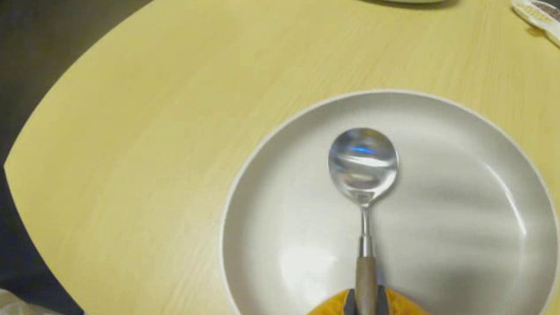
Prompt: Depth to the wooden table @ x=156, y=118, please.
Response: About 279 mm

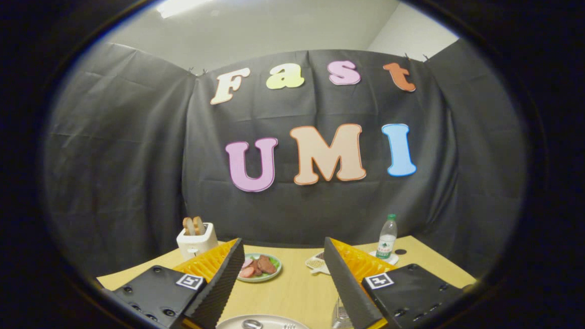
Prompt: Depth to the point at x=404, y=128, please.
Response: About 681 mm

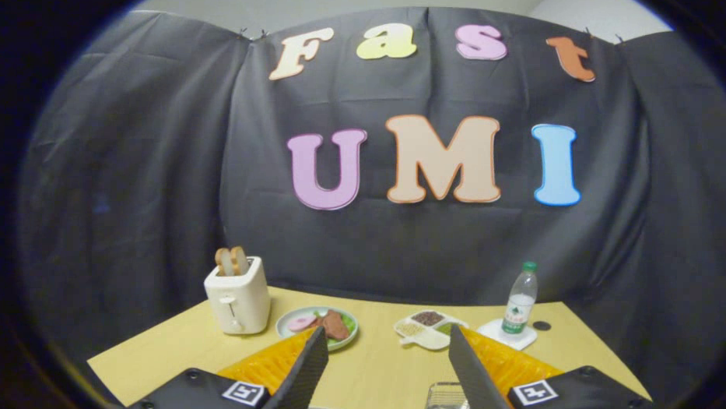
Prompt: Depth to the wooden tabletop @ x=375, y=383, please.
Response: About 367 mm

